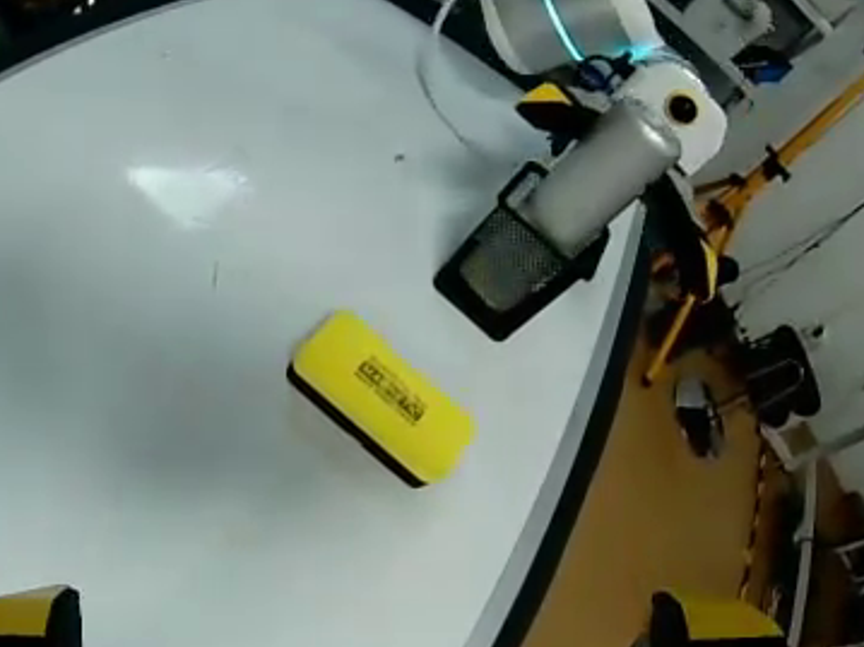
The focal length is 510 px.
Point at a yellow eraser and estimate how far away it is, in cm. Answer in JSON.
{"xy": [415, 429], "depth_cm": 28.8}
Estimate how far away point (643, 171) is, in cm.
24.4
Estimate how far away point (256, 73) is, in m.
0.411
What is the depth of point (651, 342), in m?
1.808
